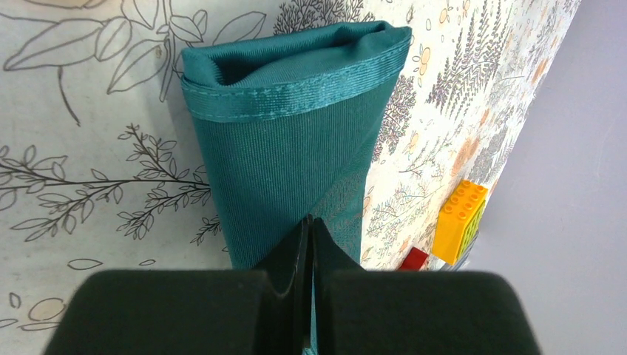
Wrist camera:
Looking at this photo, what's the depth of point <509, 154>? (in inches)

25.0 in.

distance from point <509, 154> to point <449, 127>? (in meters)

0.449 m.

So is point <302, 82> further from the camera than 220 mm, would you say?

No.

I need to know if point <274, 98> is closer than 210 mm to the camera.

Yes.

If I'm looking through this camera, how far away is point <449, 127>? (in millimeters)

277 mm.

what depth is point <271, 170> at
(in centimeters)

10.6 cm.

